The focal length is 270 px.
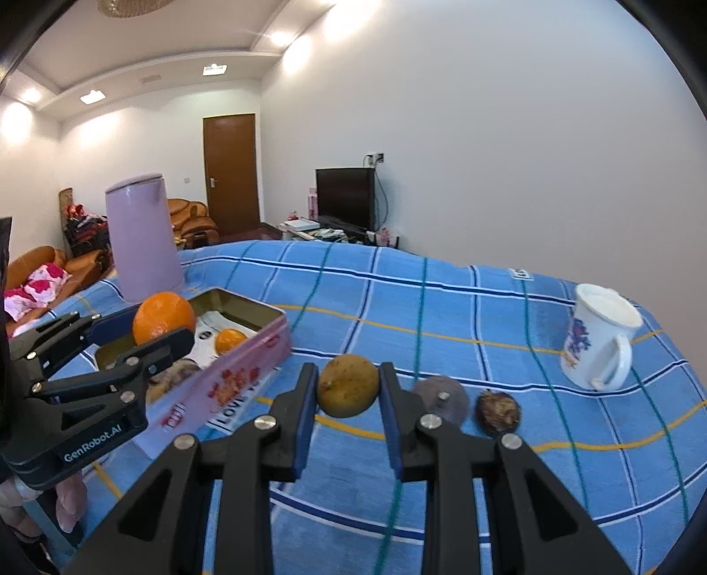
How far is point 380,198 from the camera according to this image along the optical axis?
1.826 m

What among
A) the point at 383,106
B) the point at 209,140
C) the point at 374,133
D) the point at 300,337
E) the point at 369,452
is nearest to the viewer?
the point at 369,452

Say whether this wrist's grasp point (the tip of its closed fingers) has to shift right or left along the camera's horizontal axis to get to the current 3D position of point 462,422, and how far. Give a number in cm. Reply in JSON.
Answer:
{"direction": "right", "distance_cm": 8.5}

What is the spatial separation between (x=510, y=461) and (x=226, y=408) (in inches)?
9.14

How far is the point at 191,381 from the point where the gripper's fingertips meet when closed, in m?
0.138

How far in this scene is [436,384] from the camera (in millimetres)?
187

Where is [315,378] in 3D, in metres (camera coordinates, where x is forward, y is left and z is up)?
(0.109, 0.012, -0.031)

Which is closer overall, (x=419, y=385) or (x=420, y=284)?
(x=419, y=385)

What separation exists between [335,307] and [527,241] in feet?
3.699

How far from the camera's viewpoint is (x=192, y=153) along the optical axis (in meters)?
3.285

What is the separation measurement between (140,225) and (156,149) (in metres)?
4.244

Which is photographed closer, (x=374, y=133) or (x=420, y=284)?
(x=420, y=284)

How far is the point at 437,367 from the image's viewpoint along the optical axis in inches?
10.47

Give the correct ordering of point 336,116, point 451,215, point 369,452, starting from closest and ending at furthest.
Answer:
point 369,452 < point 451,215 < point 336,116

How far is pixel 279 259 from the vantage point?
439 millimetres

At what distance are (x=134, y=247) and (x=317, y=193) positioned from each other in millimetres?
2138

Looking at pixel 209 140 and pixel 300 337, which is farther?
pixel 209 140

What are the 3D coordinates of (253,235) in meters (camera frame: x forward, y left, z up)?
(3.935, 1.425, 1.042)

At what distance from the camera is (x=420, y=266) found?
0.382 meters

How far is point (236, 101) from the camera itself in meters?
3.264

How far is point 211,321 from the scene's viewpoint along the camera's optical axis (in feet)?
1.133

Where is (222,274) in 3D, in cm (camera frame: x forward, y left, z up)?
(44.3, 21.8, 5.0)

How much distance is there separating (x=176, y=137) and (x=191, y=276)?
4253 mm

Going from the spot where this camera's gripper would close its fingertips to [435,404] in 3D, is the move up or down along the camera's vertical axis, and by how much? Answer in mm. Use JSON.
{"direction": "down", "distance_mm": 34}

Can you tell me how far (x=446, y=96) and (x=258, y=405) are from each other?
1.643 m

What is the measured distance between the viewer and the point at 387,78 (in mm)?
1368

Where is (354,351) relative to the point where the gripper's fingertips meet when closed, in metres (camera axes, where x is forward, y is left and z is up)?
(0.158, -0.008, -0.015)
